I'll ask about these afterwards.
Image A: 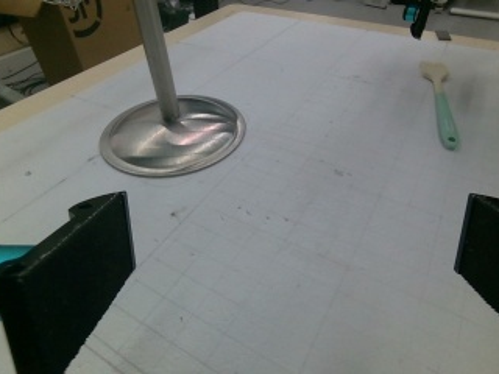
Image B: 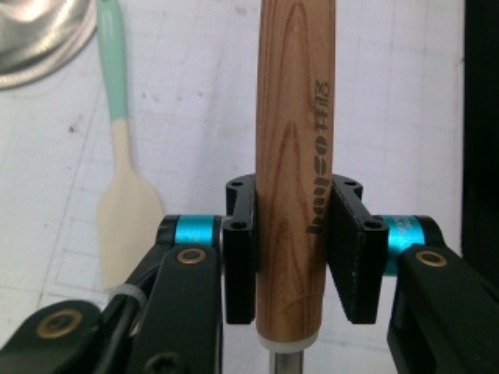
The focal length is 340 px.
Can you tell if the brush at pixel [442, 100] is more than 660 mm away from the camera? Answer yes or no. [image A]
no
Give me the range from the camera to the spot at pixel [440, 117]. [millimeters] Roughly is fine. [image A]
350 mm
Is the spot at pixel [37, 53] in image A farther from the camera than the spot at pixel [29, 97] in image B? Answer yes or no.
yes
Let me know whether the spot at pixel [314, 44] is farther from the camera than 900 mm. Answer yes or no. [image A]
no
